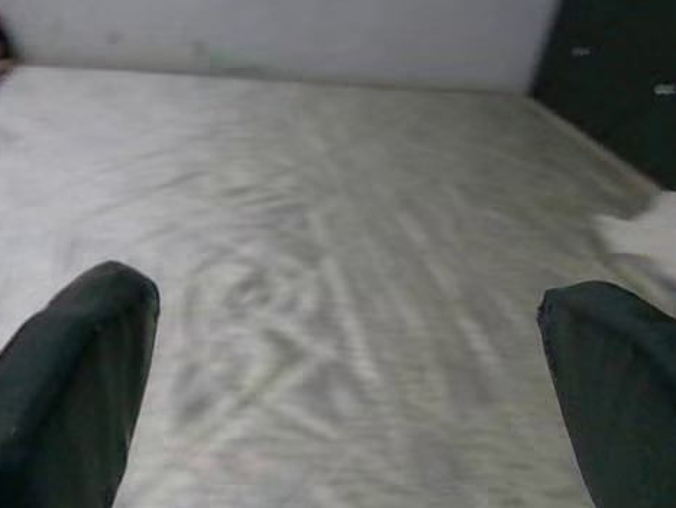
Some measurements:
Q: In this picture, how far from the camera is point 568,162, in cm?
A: approximately 123.0 centimeters
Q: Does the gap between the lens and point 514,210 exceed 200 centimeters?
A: no
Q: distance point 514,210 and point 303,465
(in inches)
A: approximately 25.4 inches
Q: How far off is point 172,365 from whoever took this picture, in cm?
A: approximately 58.8 centimeters
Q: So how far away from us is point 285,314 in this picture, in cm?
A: approximately 68.3 centimeters
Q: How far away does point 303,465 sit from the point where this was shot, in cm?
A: approximately 51.4 centimeters
